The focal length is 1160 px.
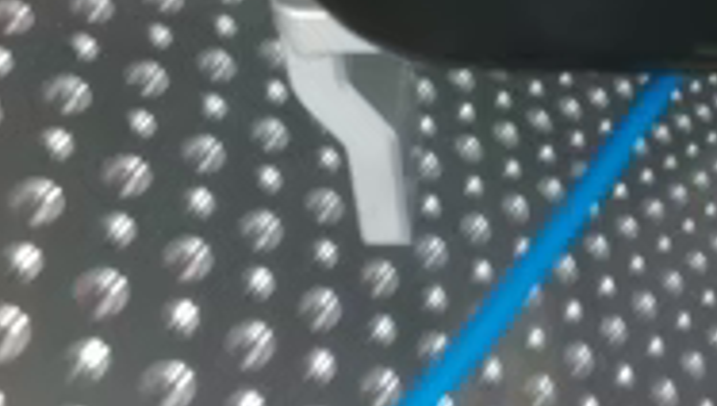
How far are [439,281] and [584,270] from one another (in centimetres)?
5.4

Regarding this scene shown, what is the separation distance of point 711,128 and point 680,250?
8.5 centimetres

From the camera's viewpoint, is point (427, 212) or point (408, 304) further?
point (427, 212)

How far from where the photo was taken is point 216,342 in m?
0.217

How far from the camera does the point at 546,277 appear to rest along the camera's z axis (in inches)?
11.29

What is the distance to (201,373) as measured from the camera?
0.692 ft

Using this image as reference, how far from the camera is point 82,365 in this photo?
19.9 cm

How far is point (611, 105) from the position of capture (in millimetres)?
365

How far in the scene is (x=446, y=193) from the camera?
0.935ft

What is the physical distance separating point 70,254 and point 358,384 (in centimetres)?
5.9

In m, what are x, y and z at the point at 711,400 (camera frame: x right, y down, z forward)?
(0.091, 0.052, 0.296)

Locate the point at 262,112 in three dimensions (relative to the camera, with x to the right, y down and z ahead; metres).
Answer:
(-0.021, -0.020, 0.264)

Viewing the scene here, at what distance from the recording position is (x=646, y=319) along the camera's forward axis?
30.0 centimetres

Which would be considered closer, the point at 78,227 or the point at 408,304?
the point at 78,227

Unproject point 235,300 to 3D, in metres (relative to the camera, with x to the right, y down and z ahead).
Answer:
(-0.023, 0.018, 0.226)

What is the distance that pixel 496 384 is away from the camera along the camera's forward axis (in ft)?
0.828

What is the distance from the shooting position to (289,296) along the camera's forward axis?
0.767 ft

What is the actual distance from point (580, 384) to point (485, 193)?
56mm

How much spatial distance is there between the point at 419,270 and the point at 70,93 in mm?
81

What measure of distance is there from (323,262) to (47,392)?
0.226 ft

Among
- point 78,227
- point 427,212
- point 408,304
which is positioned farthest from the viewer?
point 427,212

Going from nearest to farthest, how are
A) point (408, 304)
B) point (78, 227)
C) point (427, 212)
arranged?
1. point (78, 227)
2. point (408, 304)
3. point (427, 212)
